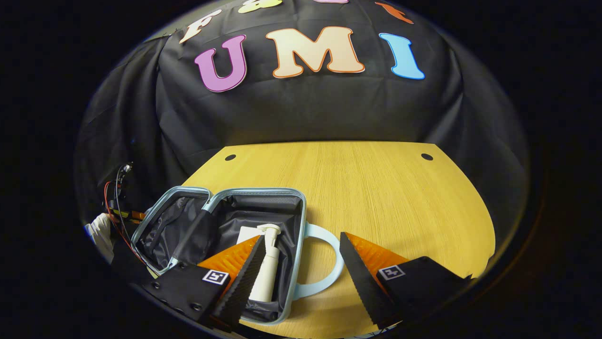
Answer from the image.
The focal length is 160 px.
1. the depth at the white pump bottle at column 267, row 268?
Around 20.0 cm.
2. The flat white box at column 248, row 233 is how far from the camera?
Roughly 29.3 cm.
3. quick q: the wooden table at column 376, row 188 farther from cam than pixel column 240, row 92? Write 1 for yes and 0 for no.
0
4. Let me know the depth of the light blue suitcase at column 255, row 193.
Looks like 34.9 cm.
